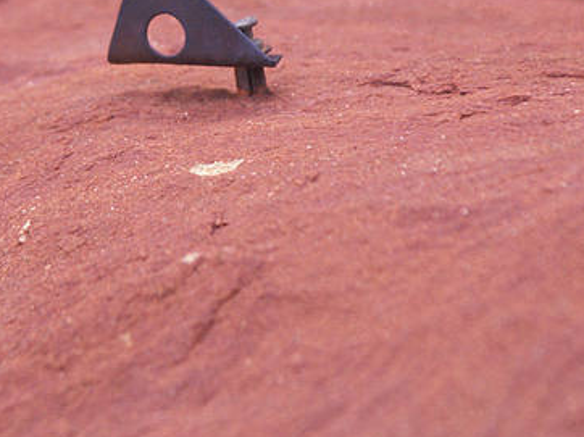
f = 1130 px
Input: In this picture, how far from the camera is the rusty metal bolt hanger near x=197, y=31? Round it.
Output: About 0.48 m
